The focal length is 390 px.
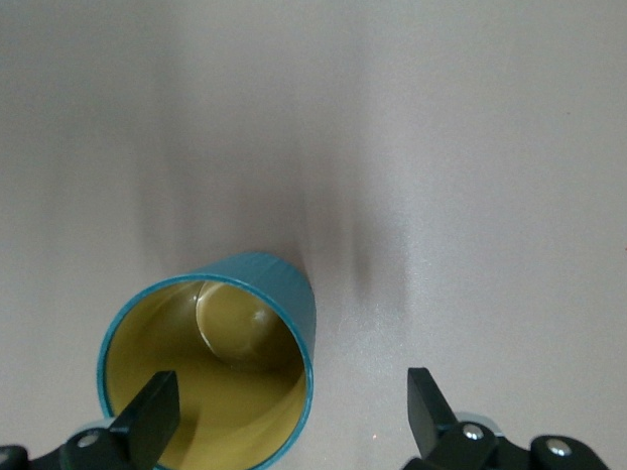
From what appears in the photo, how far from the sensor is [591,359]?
0.229 meters

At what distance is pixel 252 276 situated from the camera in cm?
16.4

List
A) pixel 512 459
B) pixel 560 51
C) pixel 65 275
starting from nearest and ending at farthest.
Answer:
pixel 512 459 → pixel 560 51 → pixel 65 275

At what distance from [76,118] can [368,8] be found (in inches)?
7.35

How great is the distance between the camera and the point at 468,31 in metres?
0.223

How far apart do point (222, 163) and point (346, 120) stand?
0.256 feet

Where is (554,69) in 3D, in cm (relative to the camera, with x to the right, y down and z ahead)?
(14.0, -9.6, 22.2)

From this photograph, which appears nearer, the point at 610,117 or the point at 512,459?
the point at 512,459

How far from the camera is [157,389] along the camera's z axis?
134mm

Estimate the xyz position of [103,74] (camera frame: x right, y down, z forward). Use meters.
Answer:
(-0.127, -0.097, 0.235)

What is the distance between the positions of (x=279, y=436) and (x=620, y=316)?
0.693ft

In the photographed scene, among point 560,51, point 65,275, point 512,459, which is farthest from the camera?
point 65,275

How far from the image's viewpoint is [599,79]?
22.1cm

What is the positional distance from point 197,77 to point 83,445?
0.649 ft

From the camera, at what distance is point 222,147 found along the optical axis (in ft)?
0.766

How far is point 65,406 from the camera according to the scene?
0.246 m

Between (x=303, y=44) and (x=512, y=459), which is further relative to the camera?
(x=303, y=44)

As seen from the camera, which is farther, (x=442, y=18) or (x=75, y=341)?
(x=75, y=341)

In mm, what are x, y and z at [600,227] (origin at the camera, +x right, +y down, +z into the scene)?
(169, -4, 225)

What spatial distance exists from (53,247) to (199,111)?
12.3 cm

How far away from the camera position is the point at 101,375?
0.141m

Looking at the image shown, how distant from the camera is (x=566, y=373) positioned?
0.755 ft

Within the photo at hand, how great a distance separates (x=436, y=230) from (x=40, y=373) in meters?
0.262
